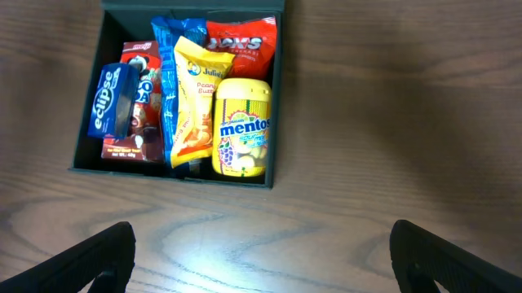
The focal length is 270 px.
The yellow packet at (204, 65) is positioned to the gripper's left.
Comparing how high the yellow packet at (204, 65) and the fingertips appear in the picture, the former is higher.
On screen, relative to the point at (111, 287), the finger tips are higher.
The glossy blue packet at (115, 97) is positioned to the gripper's left.
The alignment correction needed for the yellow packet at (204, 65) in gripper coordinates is 5.2 centimeters left and 3.6 centimeters up.
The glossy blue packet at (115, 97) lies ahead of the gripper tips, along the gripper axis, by 18.5 centimeters.
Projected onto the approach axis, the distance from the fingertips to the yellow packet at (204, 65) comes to 18.5 centimeters.
